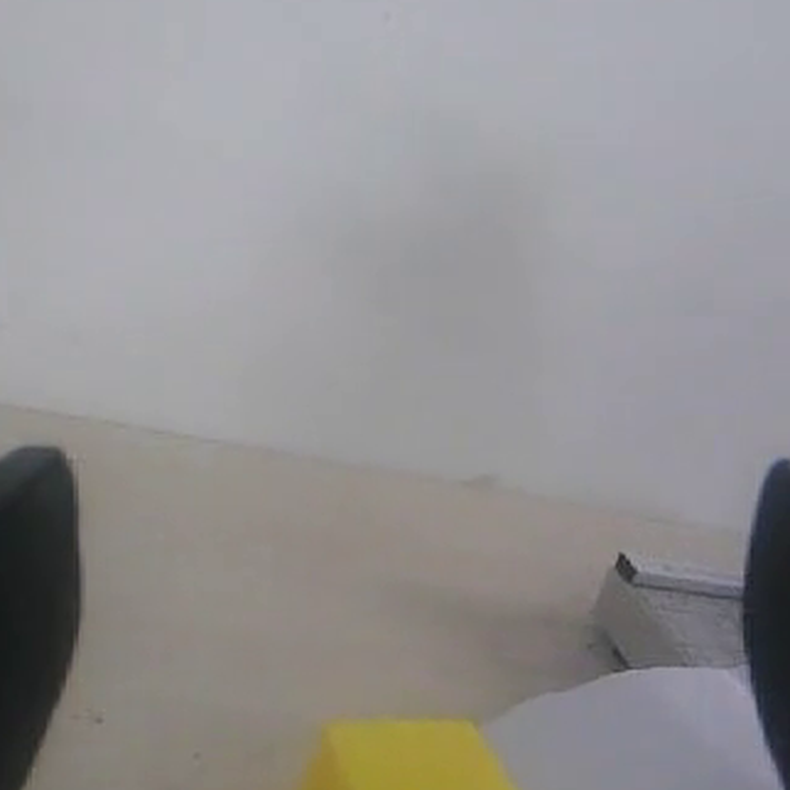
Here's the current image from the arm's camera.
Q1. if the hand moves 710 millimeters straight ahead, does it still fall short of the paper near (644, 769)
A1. No

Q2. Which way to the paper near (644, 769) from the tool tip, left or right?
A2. Right

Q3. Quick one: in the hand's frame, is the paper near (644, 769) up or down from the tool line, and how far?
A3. Down 304 millimeters

